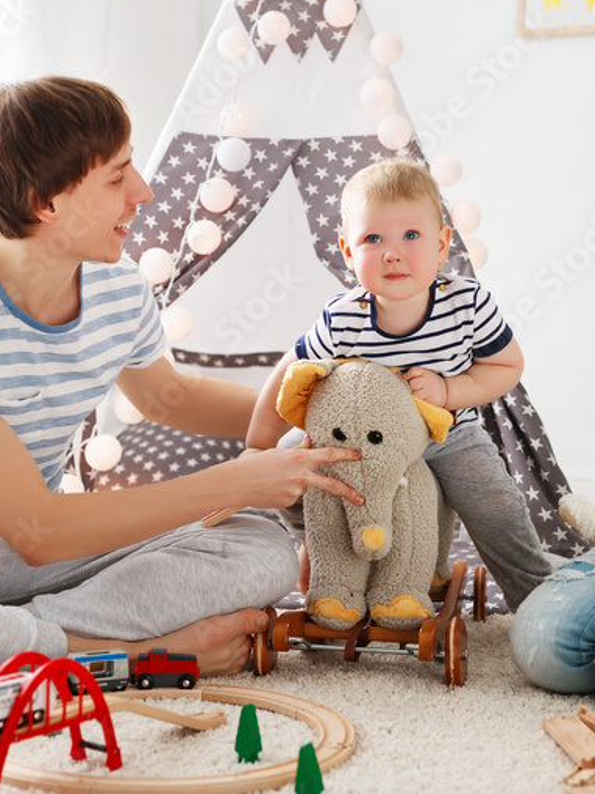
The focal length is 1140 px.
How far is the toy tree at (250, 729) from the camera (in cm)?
123.3
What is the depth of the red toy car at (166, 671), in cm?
142.2
